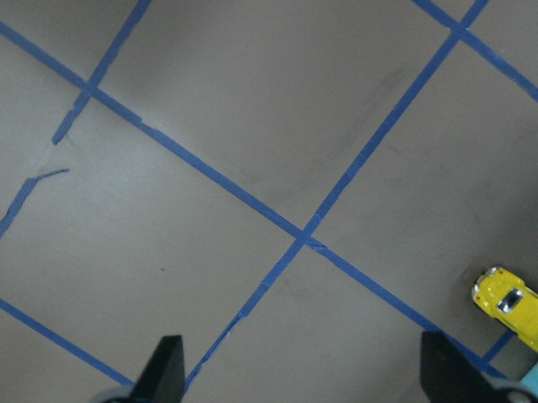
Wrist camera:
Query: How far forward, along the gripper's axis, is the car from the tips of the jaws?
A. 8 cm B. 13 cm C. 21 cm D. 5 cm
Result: C
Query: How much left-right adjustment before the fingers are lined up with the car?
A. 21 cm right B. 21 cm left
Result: A
